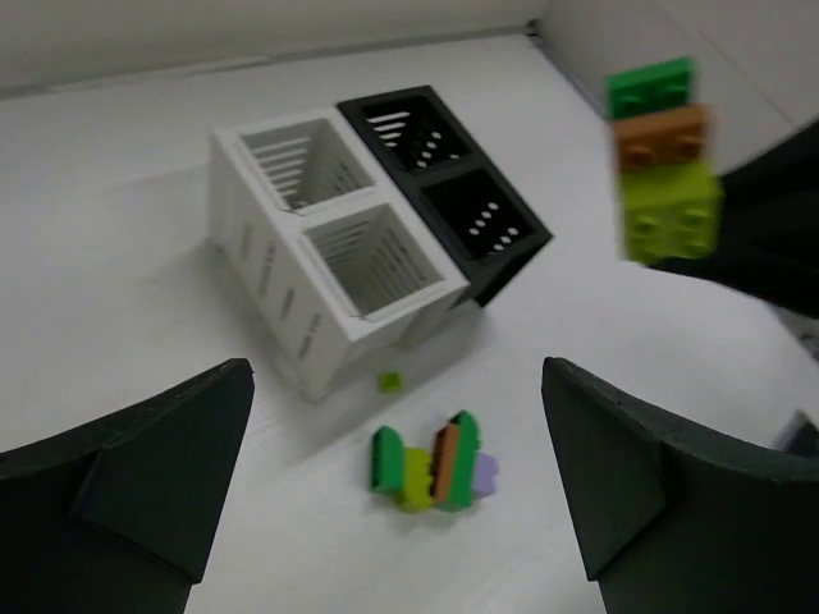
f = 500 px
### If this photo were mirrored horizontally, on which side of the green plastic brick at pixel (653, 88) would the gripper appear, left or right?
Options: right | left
right

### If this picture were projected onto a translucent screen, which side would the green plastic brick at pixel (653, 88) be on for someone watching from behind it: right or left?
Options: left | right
left

